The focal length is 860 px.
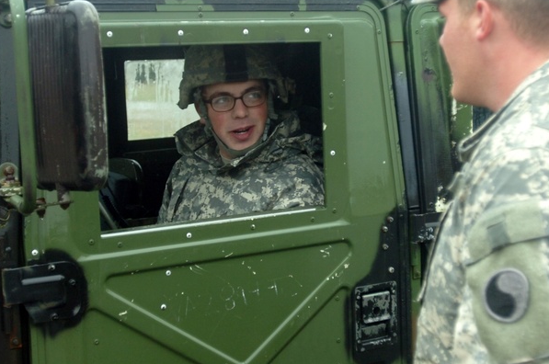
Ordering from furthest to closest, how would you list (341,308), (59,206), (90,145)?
(341,308) > (59,206) > (90,145)

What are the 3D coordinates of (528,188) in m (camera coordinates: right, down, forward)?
(0.36, 0.01, 1.22)

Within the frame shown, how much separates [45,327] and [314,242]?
2.50ft

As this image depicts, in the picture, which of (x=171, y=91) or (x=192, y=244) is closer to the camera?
(x=192, y=244)

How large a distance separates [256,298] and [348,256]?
302mm

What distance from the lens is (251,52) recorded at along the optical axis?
9.30 feet

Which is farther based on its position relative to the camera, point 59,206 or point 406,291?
point 406,291

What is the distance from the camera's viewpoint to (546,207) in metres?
1.20

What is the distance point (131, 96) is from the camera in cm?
311

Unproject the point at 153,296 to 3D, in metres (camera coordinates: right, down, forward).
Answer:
(-0.31, 0.29, 2.20)

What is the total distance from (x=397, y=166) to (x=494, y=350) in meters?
1.36

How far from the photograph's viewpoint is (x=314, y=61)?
9.54ft

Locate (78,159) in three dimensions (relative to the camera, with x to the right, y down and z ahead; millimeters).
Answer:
(-389, -45, 1704)

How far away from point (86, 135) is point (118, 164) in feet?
5.72

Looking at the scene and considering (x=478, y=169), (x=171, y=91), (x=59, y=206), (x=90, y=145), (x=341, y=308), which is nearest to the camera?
(x=478, y=169)

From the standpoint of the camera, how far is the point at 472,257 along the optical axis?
4.10 feet

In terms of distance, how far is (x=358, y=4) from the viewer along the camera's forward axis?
8.16 ft

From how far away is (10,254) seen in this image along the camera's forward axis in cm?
204

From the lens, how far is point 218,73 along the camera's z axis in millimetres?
2797

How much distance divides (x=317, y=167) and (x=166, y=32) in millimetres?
838

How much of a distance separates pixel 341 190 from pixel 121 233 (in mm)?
648

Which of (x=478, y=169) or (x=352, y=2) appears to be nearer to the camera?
(x=478, y=169)

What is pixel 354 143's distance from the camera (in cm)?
245
